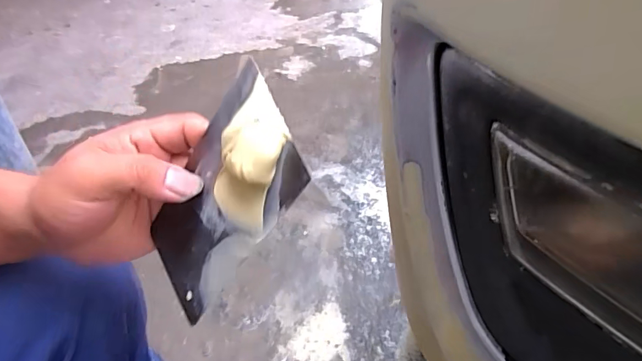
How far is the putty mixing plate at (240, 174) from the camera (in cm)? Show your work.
Edge pixels: (251, 57), (192, 324)
Real size ≈ 14.7 cm
Size in the image = sqrt((251 - 192)^2 + (324 - 57)^2) = 273 px
Focal length ≈ 440 px
Distance = focal length * real size / size in the image = 440 * 14.7 / 273 = 23.7 cm
